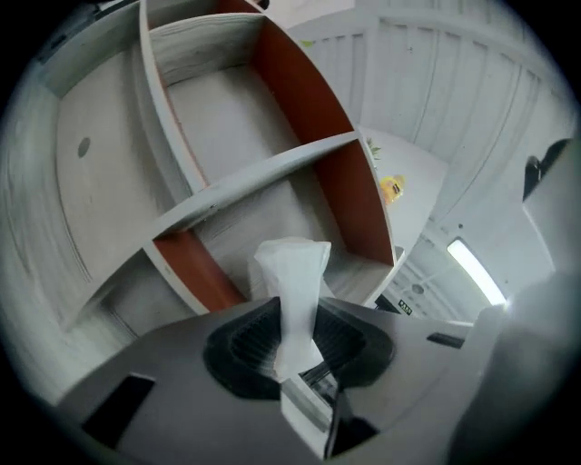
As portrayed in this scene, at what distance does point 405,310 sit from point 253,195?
280.8cm

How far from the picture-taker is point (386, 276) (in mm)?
225

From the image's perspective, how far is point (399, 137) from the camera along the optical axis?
1104 millimetres

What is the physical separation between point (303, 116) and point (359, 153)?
132 mm

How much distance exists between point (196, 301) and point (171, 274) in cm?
3.4

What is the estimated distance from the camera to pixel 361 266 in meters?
0.283

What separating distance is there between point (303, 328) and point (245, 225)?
195mm

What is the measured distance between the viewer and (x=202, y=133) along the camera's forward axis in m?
0.192

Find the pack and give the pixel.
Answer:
[293, 281]

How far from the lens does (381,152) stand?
2.778 ft

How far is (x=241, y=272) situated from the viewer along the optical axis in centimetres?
24.7

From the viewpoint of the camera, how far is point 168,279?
0.295 feet

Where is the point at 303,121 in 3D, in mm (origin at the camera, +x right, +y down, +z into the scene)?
(21, -210, 221)

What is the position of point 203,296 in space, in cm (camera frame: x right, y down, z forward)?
(-9.1, 6.7, 11.8)

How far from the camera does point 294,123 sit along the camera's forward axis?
244mm

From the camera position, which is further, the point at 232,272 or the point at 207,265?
the point at 232,272

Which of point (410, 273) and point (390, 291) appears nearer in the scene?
point (410, 273)

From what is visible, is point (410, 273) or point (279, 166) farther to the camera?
point (410, 273)
